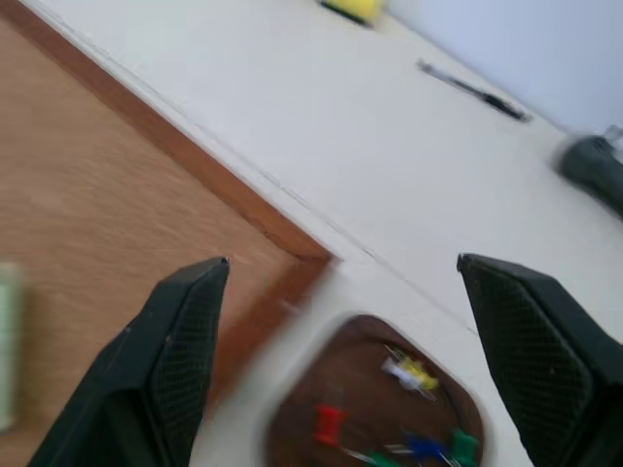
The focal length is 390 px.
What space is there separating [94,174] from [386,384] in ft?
0.56

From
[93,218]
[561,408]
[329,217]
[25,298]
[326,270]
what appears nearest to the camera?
[561,408]

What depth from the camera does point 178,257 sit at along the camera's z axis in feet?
0.57

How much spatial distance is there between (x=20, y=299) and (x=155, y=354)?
11.3 centimetres

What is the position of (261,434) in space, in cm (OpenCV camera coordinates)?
(-1.6, 7.5, 14.3)

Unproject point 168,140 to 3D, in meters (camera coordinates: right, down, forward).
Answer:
(-0.076, -0.053, 0.213)

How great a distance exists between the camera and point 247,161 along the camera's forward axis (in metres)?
0.24

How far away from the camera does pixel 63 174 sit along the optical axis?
178mm

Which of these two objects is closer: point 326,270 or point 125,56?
point 326,270

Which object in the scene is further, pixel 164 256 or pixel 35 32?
pixel 35 32

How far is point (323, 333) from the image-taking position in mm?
191

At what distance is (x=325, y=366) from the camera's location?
6.64 inches

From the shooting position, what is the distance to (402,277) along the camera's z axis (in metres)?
0.23

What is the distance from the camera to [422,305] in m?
0.23

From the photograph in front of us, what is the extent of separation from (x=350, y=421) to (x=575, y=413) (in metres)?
0.11

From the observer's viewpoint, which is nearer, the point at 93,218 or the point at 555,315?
the point at 555,315

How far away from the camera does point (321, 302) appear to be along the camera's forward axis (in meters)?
0.20

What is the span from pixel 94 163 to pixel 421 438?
198 millimetres

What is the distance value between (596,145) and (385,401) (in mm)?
401

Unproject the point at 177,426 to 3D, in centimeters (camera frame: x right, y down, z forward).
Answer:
(-2.2, 3.4, 6.7)

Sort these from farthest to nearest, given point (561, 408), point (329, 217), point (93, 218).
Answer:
1. point (329, 217)
2. point (93, 218)
3. point (561, 408)

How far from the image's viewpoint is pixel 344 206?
0.25m

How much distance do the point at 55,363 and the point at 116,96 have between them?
0.504ft
